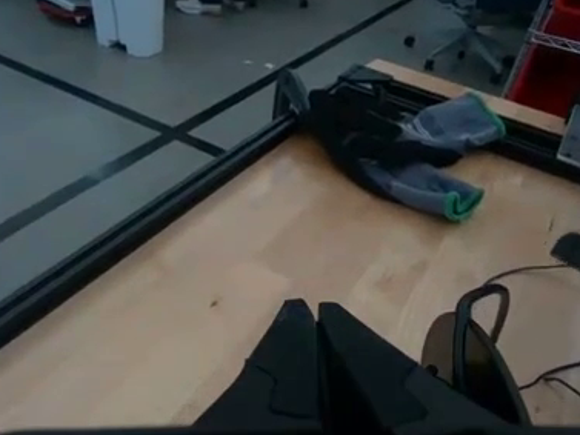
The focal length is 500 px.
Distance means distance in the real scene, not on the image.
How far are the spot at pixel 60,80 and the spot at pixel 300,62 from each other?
They're about 1.27 m apart.

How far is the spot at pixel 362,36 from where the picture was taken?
Roughly 3.30 m.

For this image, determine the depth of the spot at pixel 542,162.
Around 0.61 m.

